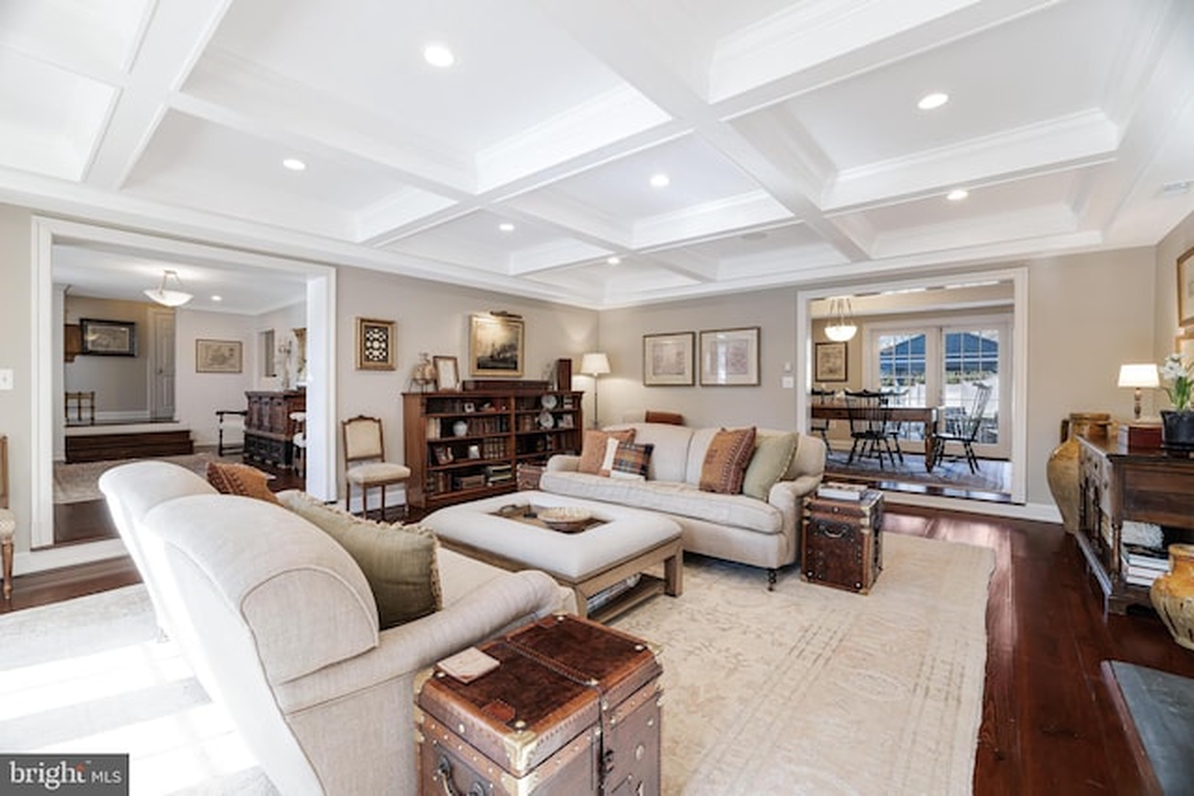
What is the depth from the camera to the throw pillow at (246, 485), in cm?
189.4
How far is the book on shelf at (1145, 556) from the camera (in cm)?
277.3
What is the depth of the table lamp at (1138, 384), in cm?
368.3
